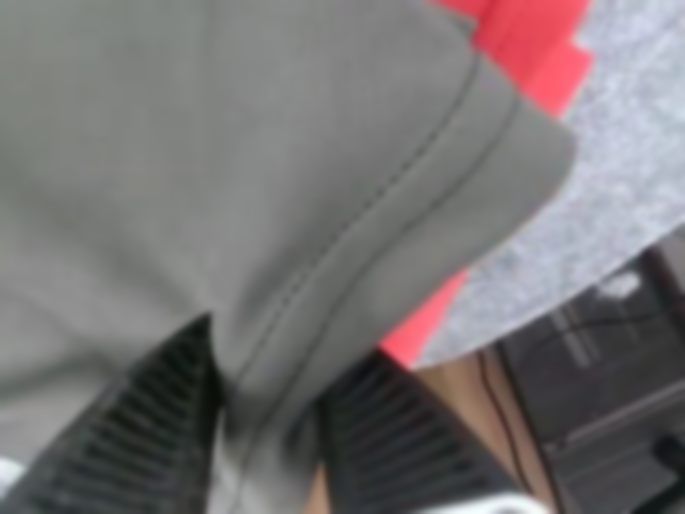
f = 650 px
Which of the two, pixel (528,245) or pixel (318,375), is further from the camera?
pixel (528,245)
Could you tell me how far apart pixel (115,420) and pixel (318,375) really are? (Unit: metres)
0.033
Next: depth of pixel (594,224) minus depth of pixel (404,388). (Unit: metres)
0.080
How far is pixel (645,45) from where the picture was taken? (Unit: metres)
0.159
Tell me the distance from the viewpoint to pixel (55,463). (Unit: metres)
0.086
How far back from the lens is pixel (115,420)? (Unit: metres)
0.094
